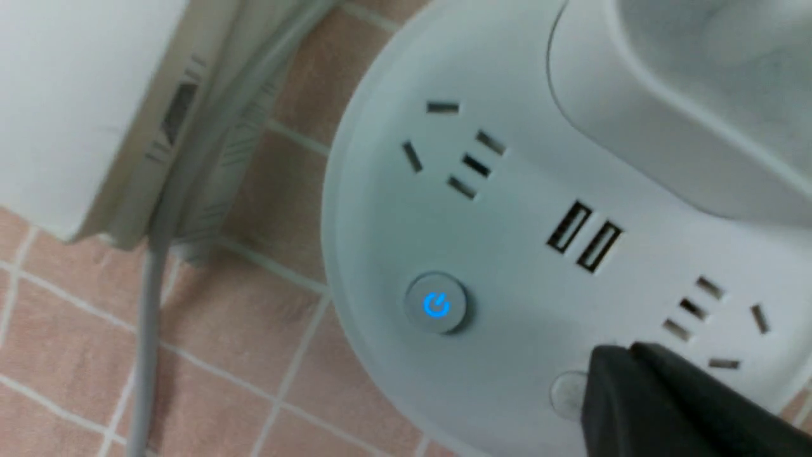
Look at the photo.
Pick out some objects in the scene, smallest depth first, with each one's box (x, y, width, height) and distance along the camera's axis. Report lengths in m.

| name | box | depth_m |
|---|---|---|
| white round power strip | [323, 0, 489, 457] | 0.144 |
| grey cable | [126, 0, 213, 457] | 0.164 |

